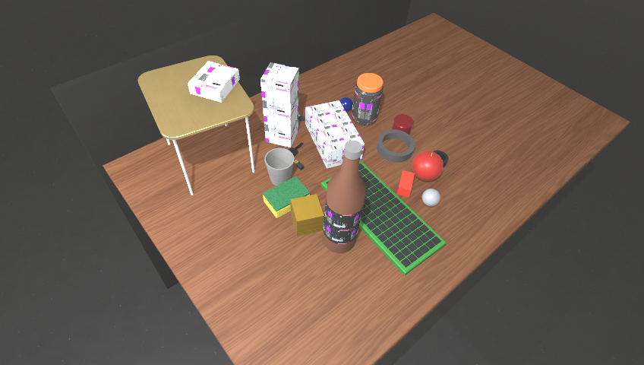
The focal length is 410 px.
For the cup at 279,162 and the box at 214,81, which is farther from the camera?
cup
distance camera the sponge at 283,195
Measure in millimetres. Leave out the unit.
953
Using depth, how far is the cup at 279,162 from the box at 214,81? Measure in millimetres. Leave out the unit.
252
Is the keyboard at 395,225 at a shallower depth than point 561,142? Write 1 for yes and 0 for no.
1
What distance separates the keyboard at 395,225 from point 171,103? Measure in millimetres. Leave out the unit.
561
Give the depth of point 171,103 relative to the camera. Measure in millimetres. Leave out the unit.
867
